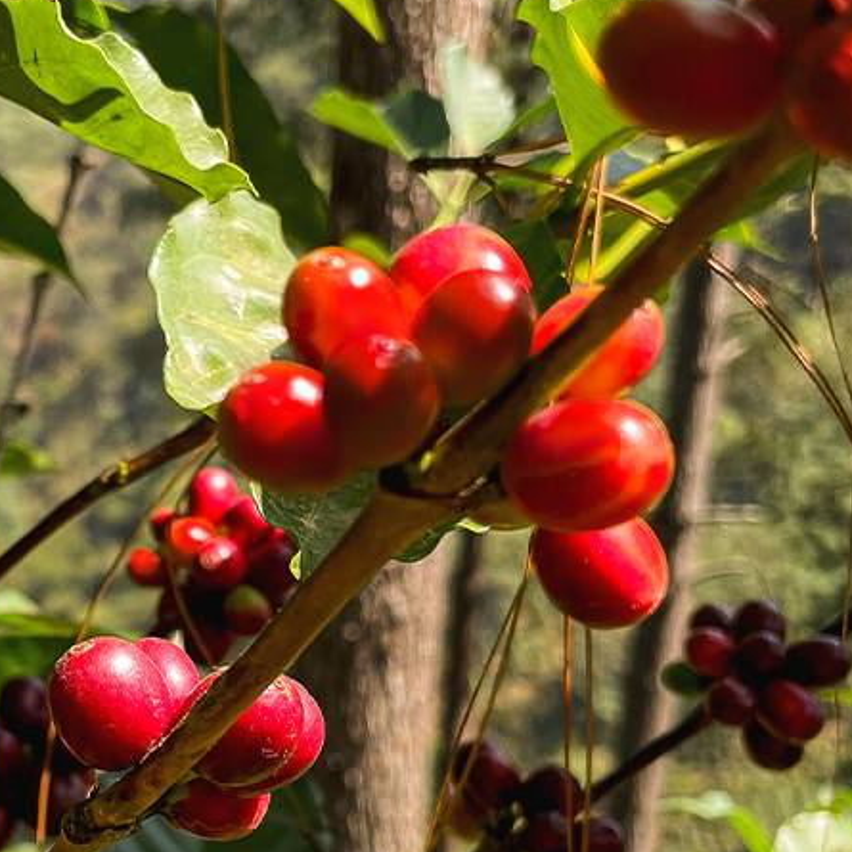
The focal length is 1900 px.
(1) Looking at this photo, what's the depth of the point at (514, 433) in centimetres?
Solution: 16.4 cm
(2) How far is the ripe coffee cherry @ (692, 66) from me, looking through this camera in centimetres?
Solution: 15.3 cm
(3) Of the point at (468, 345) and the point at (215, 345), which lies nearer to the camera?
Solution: the point at (468, 345)
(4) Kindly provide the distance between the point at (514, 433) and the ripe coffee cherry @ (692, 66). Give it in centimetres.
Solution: 3.3 cm
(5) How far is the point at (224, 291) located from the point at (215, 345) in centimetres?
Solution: 0.9 cm
